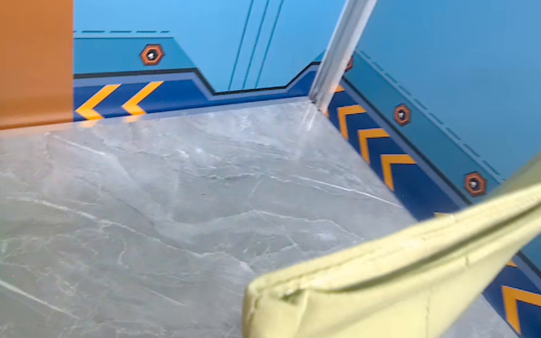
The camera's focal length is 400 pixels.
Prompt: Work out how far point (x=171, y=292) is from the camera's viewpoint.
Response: Depth: 55.8 centimeters.

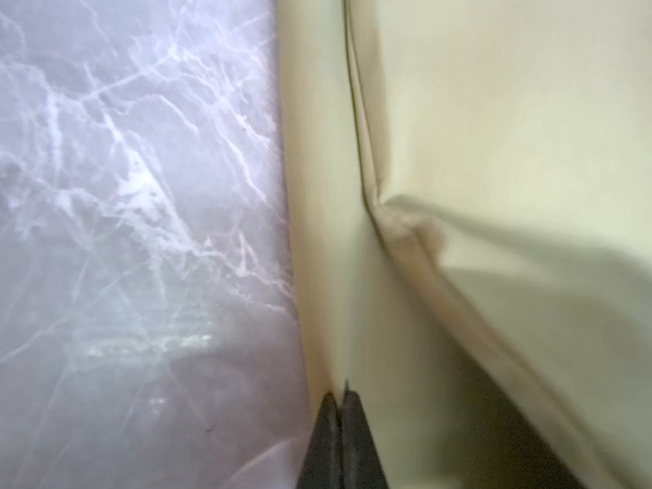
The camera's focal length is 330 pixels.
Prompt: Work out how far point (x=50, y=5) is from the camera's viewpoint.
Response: Depth: 9.0 centimeters.

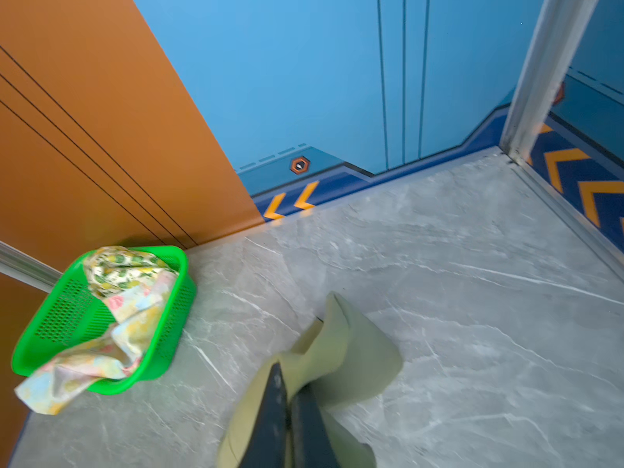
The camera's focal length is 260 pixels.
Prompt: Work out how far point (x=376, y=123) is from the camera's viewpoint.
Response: Depth: 53.3 centimeters.

